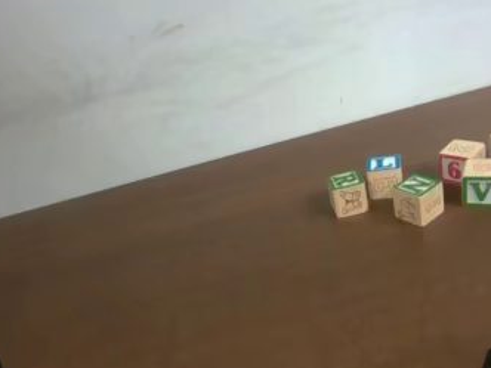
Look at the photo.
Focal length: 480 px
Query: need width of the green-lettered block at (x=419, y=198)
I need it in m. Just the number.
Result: 0.040
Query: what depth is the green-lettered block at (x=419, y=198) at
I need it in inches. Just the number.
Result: 15.4
